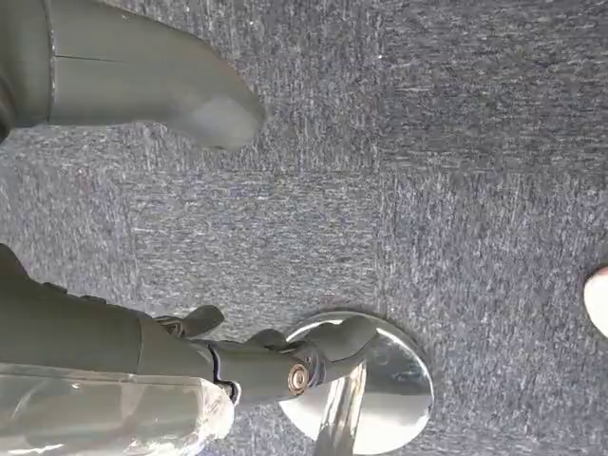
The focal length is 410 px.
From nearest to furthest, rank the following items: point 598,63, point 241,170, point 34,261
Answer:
point 598,63 → point 241,170 → point 34,261

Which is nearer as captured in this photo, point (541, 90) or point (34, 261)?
point (541, 90)

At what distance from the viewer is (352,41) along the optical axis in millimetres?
606

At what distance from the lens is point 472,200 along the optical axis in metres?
0.648

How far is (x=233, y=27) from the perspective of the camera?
0.632m

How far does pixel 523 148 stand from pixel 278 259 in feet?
1.377

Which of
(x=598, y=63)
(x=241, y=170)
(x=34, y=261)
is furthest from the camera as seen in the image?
(x=34, y=261)

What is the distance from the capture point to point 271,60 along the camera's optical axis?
638 mm

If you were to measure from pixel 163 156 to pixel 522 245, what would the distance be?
2.003 feet

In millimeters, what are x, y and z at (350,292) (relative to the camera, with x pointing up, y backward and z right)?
(-114, -744, 80)

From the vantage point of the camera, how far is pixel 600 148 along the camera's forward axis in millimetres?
589

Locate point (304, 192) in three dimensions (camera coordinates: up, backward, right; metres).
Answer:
(0.060, -0.699, -0.001)

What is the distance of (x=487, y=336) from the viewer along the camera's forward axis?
71.7cm

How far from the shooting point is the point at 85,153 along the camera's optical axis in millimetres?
761

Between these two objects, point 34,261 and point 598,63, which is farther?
point 34,261

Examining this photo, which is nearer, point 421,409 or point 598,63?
point 598,63

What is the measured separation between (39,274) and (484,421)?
97.5 cm

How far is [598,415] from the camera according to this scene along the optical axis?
721 mm

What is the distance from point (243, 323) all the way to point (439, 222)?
41.5 centimetres

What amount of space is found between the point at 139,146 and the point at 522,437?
0.869 m

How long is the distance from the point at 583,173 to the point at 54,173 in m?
0.913

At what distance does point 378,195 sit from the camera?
0.675m

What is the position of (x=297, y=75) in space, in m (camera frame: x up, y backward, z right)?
(0.235, -0.637, -0.011)
